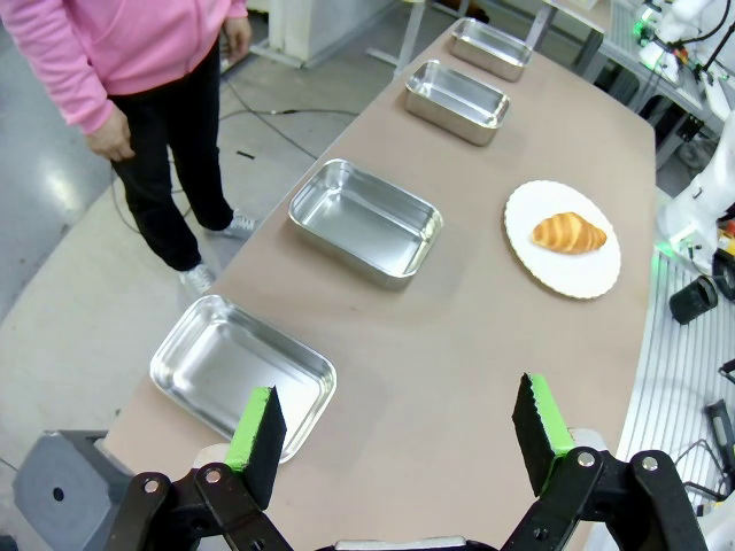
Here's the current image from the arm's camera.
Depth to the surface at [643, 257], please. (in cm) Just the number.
65.7
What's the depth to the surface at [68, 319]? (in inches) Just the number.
53.0
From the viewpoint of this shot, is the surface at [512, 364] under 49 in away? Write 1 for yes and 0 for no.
1
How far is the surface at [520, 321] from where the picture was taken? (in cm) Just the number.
55.8
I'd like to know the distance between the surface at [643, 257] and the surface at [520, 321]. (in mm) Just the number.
330
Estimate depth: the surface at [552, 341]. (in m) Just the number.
0.551
